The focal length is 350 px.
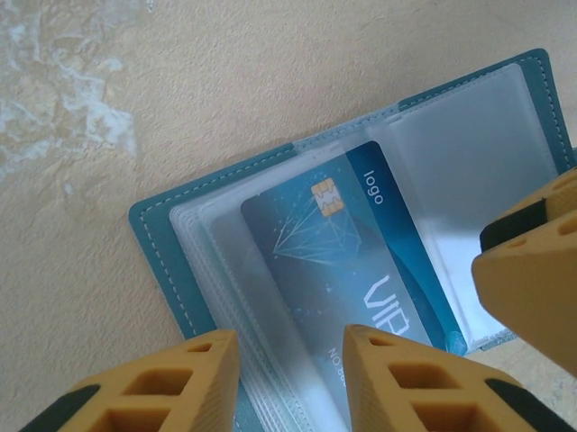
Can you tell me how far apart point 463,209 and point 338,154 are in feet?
0.206

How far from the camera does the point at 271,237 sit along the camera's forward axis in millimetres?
111

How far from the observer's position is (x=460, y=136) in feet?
0.462

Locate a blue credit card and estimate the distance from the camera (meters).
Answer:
[335, 236], 0.116 meters

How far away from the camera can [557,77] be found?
0.176m

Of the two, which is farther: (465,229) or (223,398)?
(465,229)

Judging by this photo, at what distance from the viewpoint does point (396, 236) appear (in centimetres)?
12.3

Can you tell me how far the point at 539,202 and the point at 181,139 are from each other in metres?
0.109

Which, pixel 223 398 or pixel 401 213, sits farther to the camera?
pixel 401 213

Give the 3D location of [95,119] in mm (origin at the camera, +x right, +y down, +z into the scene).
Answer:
(-57, -28, 104)

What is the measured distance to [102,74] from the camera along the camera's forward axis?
105mm

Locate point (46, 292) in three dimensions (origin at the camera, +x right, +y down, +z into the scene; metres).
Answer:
(-0.068, 0.022, 0.099)

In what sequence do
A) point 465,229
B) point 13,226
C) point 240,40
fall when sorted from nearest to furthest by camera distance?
point 13,226
point 240,40
point 465,229

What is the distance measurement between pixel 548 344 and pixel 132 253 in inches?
4.31

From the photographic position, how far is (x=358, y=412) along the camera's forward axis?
0.250 ft

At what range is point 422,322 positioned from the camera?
0.408 feet

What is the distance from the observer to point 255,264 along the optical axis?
112 millimetres

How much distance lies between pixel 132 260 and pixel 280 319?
0.050 metres
